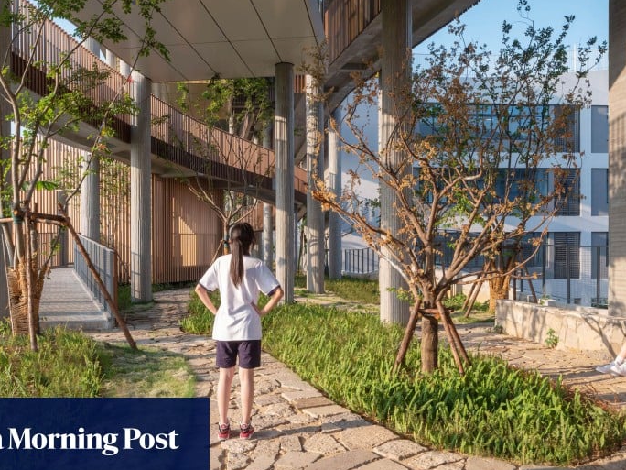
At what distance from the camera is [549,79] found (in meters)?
13.0

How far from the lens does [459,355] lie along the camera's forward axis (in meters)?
6.21

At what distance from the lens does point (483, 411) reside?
5278mm

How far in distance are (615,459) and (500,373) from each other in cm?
168

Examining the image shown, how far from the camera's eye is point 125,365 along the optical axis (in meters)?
7.41

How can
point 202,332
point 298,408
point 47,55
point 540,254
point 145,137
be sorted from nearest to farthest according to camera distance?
point 298,408
point 202,332
point 47,55
point 145,137
point 540,254

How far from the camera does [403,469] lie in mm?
4335

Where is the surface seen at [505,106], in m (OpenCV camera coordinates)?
(3.22, -2.16, 11.29)

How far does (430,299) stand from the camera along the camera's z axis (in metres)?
6.45

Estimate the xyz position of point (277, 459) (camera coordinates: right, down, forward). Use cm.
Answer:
(-24, 150, 446)

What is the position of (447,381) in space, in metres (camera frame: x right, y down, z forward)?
(1.18, 1.29, 5.96)

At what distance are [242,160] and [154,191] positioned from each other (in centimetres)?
324

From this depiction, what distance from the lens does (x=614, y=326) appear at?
8.20 m

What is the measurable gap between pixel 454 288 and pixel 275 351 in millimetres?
11272

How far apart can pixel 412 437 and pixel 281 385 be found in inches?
71.5

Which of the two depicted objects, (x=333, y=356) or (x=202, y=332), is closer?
(x=333, y=356)

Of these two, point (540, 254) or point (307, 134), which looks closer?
point (307, 134)

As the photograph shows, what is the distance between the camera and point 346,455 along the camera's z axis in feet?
14.9

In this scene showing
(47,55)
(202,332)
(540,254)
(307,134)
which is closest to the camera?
(202,332)

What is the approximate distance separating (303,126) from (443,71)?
41.0ft

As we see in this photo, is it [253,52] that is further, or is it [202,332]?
[253,52]

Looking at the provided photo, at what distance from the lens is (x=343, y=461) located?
4.44 m

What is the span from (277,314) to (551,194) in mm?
5389
